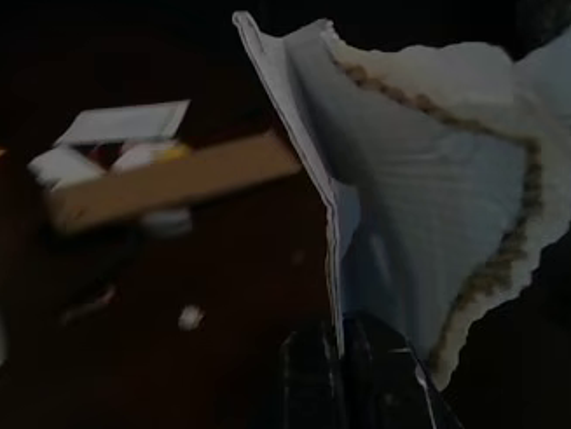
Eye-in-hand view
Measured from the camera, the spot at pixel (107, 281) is 37.1 cm away.
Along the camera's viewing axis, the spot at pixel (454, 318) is 12.7 cm out.
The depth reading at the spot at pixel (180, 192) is 41.7 cm.
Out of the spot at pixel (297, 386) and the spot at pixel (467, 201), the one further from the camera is the spot at pixel (467, 201).
